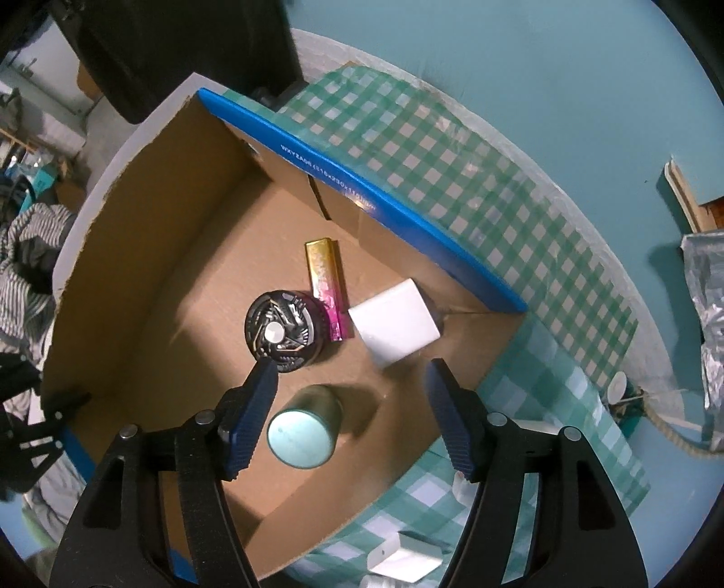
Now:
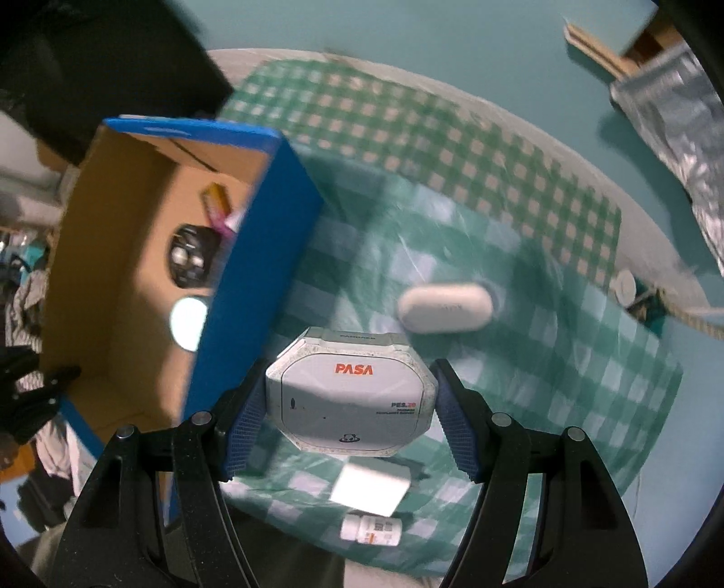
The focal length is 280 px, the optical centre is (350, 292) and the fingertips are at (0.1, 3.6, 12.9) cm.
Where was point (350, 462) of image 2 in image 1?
[387, 540]
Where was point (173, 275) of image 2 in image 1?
[249, 341]
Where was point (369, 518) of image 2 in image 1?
[391, 580]
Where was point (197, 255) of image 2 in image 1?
[299, 340]
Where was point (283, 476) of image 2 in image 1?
[324, 544]
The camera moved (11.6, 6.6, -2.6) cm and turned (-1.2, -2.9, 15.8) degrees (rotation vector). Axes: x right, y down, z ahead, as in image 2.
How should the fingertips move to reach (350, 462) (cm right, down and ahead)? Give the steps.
Match in image 1: (387, 540)
Lens distortion: too large to triangulate
Estimated depth: about 19.8 cm
Right of the camera: about 0.0 cm
Down from the camera: about 13.9 cm
Offset = (right, down, depth) - fingertips = (0.0, 13.9, 19.8) - (0.1, 3.6, 12.9) = (-0.1, 10.3, 6.9) cm
Would closing now pinch that exact spot? no
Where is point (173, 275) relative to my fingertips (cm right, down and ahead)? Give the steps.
Match in image 1: (249, 341)
Lens distortion: too large to triangulate
Estimated depth: about 21.7 cm
Right of the camera: about -16.2 cm
Down from the camera: about -1.6 cm
Offset = (right, down, depth) - fingertips = (-16.2, -1.6, 21.7) - (0.1, 3.6, 12.9) = (-16.3, -5.2, 8.8) cm
Would closing now pinch that exact spot? no
